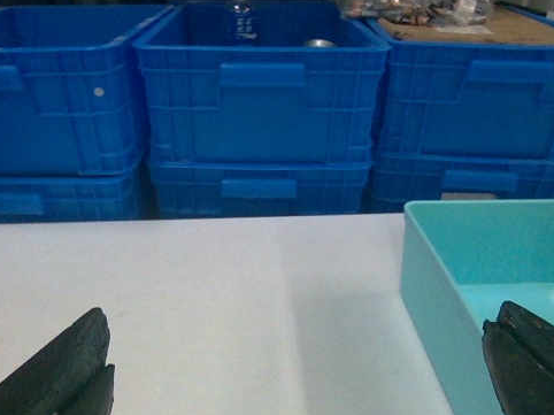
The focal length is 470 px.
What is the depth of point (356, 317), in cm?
44.9
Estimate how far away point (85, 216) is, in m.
0.613
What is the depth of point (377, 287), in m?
0.489
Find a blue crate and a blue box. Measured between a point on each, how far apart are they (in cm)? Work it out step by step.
Blue crate: at (278, 100), depth ~ 59.0 cm
Blue box: at (191, 191), depth ~ 65.5 cm
Offset across the image ~ 16.5 cm
Depth offset = 65.5 - 59.0 = 6.5 cm
Distance = sqrt(offset across the image**2 + depth offset**2) = sqrt(16.5**2 + 6.5**2) = 17.7 cm
